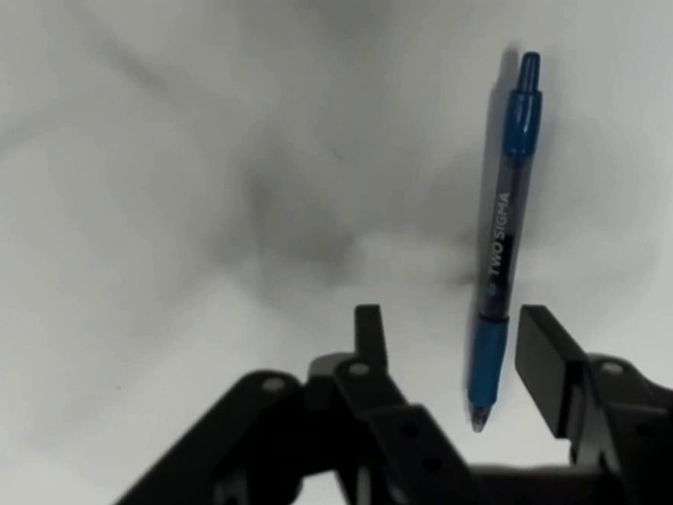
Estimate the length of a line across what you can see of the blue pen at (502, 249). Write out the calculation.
Physical size ~ 14.3 cm
Edges: (476, 431), (532, 52)
Apparent size = sqrt((532 - 476)**2 + (431 - 52)**2) = 383 px
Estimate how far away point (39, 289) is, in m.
0.20
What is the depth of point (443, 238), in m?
0.20
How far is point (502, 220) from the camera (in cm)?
19.4
